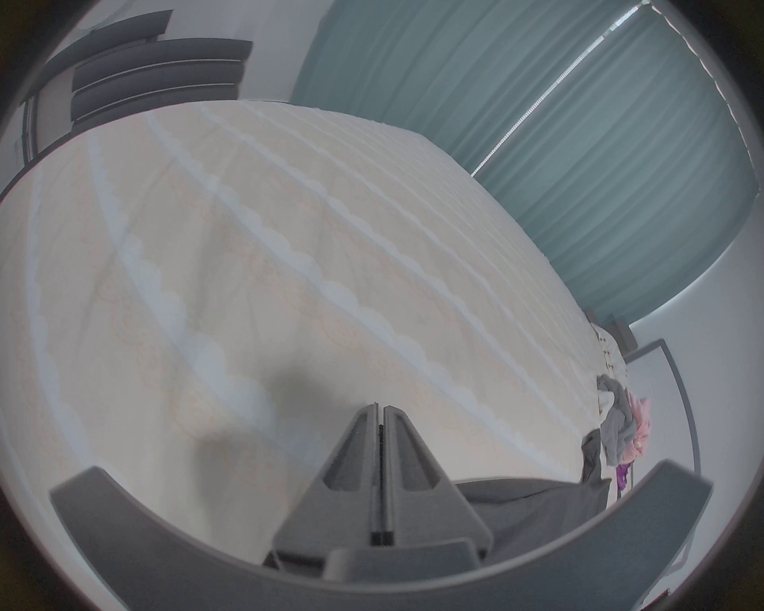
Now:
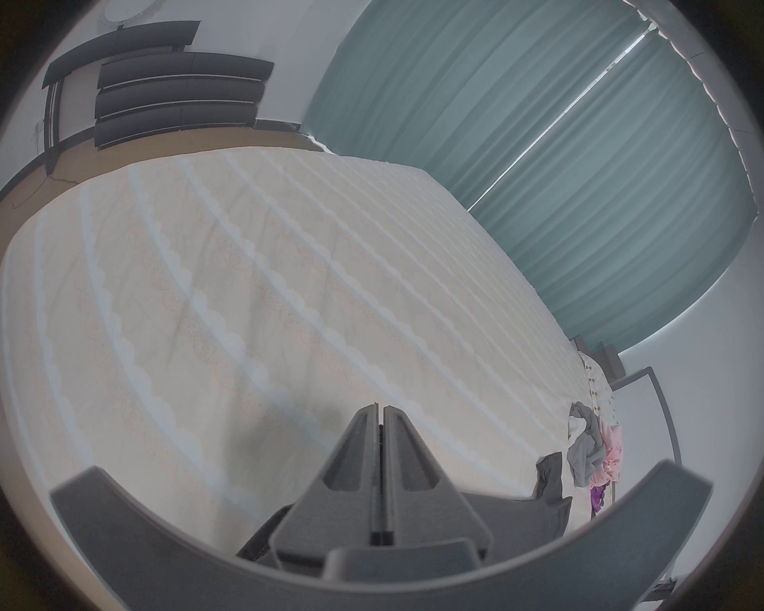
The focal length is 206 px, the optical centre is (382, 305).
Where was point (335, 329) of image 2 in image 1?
[339, 283]
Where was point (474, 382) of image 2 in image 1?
[521, 354]
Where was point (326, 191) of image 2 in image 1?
[318, 134]
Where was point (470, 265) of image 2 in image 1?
[488, 224]
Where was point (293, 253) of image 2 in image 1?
[274, 186]
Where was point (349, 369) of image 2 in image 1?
[368, 344]
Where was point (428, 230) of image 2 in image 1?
[439, 183]
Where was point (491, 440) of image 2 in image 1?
[545, 425]
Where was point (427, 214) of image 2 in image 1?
[434, 170]
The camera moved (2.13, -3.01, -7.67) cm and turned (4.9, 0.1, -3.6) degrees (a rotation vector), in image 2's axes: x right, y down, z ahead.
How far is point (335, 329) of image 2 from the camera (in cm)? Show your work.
Match in image 1: (339, 283)
Lens distortion: small
With the camera's turn undone = (339, 283) rotated by (-4.9, -0.1, 3.6) degrees = (340, 298)
Disparity in y = 298 - 329 = -31 px
Pixels from centre = 298 - 305 = -7 px
Depth = (focal length * move down - pixels from centre * move ahead) / disparity = (206 * (-3.01) - (-7) * (-7.67)) / (-31) = (-620.06 - 53.69) / (-31) = -673.75 / (-31) = 21.7 cm
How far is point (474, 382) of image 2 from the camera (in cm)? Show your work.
Match in image 1: (521, 354)
Lens distortion: too large to triangulate
Depth by eye ≈ 28.4 cm
